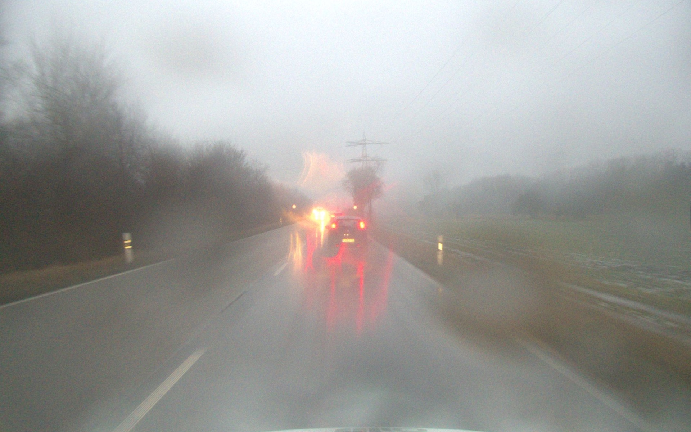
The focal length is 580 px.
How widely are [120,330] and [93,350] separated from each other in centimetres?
116

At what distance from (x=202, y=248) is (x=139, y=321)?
16.7m

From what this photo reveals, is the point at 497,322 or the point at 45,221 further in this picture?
the point at 45,221

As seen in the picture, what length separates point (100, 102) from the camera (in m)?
22.5

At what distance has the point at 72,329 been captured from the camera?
760cm

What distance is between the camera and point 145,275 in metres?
14.5

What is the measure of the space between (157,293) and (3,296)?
2552 millimetres

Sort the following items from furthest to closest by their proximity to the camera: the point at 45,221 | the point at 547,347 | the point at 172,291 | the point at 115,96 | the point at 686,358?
the point at 115,96 > the point at 45,221 > the point at 172,291 > the point at 547,347 > the point at 686,358

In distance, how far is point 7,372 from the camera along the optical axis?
5667mm

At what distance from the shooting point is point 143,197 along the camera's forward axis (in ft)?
93.2

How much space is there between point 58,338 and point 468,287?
8089 mm

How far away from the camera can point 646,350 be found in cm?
635

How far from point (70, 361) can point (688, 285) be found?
77.2 feet

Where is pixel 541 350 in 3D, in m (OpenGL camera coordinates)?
(2.20, -1.53, -6.75)

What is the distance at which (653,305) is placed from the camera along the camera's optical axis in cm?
1757

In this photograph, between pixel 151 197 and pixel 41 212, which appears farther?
pixel 151 197

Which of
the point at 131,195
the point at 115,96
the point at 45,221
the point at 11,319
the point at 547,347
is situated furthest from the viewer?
the point at 131,195

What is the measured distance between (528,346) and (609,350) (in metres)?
0.96

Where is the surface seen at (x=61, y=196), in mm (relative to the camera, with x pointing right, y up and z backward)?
(-10548, 551, -21156)

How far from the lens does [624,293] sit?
64.4ft

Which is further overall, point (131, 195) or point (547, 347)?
point (131, 195)

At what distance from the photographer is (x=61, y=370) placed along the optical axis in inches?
226

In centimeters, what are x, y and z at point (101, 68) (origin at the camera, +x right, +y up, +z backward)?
(-955, 524, -2221)
